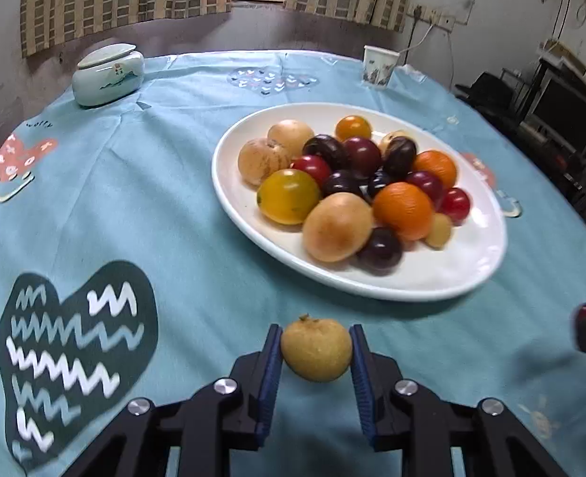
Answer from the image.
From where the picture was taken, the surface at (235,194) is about 21 centimeters away.
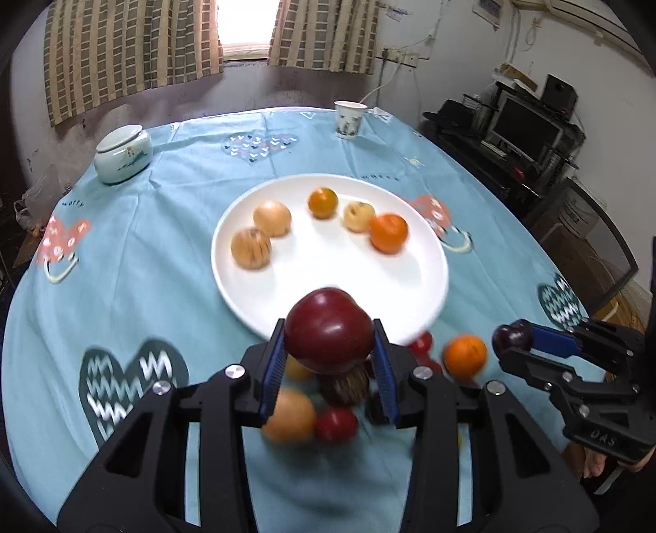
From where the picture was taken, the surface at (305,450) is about 15 centimeters away.
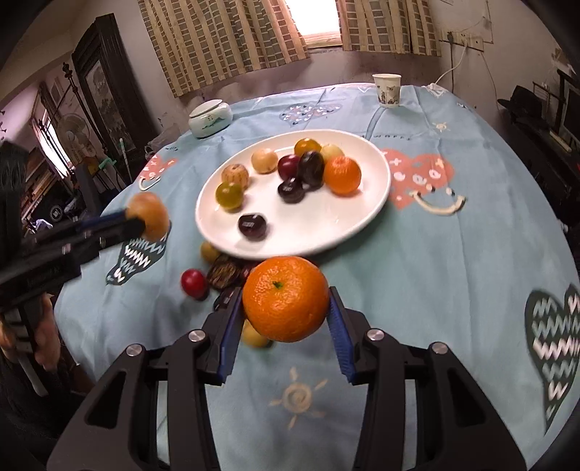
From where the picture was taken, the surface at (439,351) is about 6 centimeters away.
